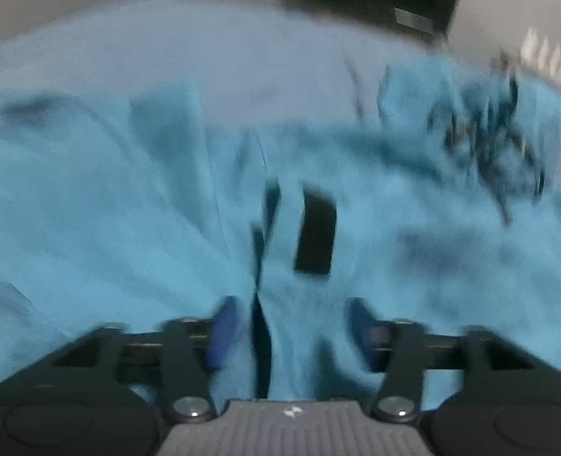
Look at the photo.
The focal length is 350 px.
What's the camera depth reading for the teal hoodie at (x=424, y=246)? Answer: 0.272 m.
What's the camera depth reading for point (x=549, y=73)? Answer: 1.288 m.
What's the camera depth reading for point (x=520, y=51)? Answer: 1.299 m.
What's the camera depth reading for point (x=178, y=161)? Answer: 0.242 m.
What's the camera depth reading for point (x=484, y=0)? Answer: 1.223 m.
